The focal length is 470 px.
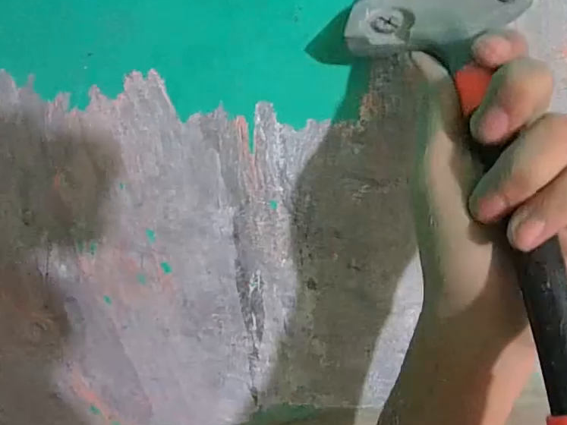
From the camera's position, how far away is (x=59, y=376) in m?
0.288

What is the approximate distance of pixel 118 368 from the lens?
29.0 cm

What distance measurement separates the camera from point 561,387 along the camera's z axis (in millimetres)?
130

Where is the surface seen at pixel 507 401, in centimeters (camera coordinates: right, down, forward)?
(9.9, 8.5, 18.0)

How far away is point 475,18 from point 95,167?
0.197 meters

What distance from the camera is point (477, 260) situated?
0.523ft

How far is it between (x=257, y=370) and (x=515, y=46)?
0.817ft

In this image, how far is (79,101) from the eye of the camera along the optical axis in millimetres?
217

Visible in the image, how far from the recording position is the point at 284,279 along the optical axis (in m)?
0.275

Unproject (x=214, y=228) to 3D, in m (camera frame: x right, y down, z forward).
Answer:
(-0.038, 0.008, 0.256)

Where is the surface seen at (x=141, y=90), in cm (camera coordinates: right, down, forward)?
(-7.2, -6.1, 21.9)

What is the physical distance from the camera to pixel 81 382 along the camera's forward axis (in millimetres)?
292

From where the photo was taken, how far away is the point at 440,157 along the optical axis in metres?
0.168

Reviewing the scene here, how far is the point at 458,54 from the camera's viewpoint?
177 mm
